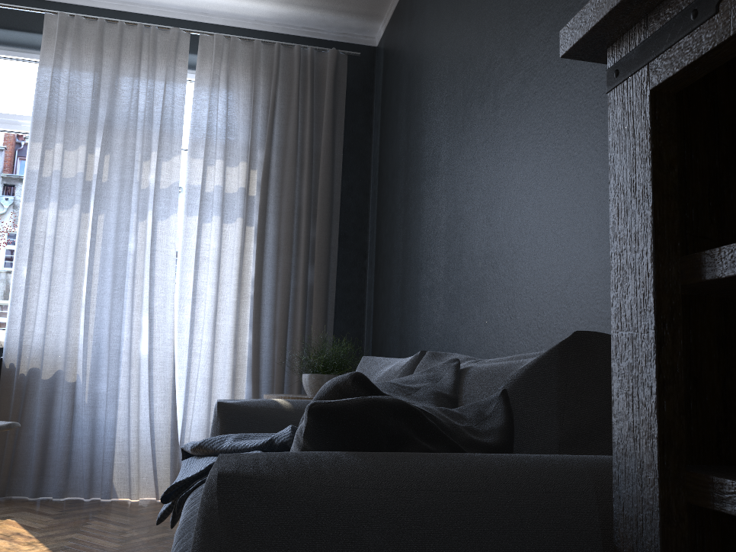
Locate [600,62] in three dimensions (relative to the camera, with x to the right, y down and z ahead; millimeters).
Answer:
(312, -288, 913)

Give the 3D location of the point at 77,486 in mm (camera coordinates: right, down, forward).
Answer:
(-1584, 1144, 3664)

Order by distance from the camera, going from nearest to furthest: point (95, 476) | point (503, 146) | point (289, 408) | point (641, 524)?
point (641, 524) → point (503, 146) → point (289, 408) → point (95, 476)

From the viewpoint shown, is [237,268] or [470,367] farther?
[237,268]

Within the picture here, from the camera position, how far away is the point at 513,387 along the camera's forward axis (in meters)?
1.24

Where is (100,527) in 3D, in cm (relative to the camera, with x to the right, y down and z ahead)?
(-119, 112, 299)

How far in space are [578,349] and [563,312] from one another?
635mm

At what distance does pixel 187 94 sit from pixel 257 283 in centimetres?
146

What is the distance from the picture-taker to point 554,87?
1.96m

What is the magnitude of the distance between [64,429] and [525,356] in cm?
306

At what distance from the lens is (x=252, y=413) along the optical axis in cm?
278

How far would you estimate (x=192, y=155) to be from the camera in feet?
13.3

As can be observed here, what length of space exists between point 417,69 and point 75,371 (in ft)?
8.09

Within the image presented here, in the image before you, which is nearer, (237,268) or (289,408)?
(289,408)

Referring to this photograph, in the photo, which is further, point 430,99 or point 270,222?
point 270,222

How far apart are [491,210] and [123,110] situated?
8.62ft

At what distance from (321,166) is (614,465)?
11.7 ft

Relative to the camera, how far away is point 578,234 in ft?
5.77

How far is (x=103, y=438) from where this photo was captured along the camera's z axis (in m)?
3.72

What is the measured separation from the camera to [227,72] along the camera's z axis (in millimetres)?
4179

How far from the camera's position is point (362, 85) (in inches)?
179

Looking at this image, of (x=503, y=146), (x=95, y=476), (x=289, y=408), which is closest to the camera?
(x=503, y=146)

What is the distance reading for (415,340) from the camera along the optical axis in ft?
10.4
